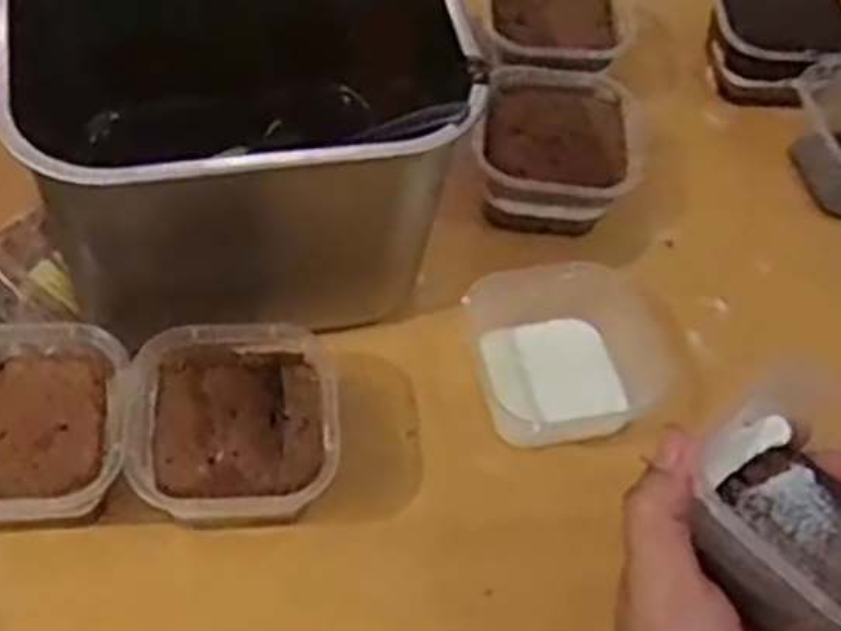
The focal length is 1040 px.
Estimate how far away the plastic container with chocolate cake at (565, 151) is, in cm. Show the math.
Edges: (557, 70), (557, 235)
Physical size ≈ 8.0 cm
Apparent size = 235 - 70 = 165 px
Distance = focal length × physical size / apparent size = 1040 × 8.0 / 165 = 50.4 cm
